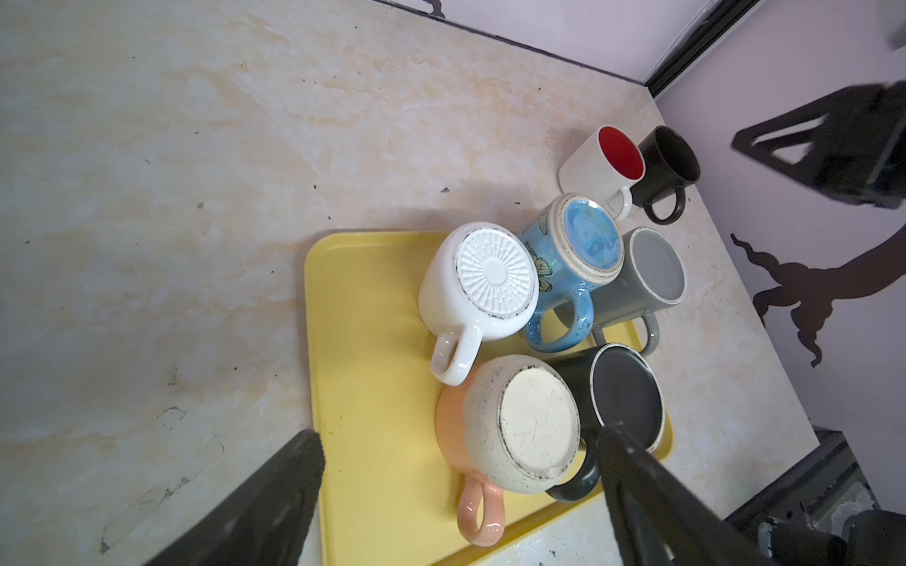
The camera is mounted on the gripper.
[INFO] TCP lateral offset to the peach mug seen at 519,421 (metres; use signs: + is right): 0.04
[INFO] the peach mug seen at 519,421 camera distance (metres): 0.22
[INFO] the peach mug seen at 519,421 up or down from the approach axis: down
